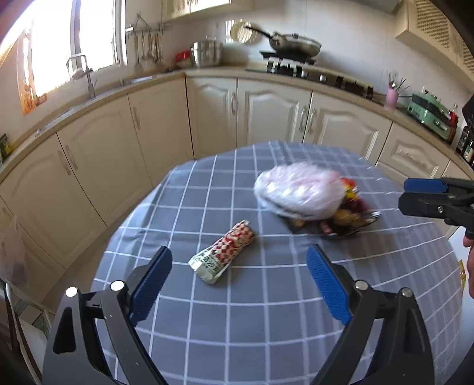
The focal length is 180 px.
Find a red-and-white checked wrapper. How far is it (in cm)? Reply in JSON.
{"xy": [225, 251], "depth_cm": 17.1}
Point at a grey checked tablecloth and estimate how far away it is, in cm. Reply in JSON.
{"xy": [266, 311], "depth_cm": 13.9}
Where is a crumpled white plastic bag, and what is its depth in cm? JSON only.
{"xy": [299, 189], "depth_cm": 18.6}
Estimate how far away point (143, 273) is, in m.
0.077
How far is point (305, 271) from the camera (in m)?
0.166
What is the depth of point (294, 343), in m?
0.115
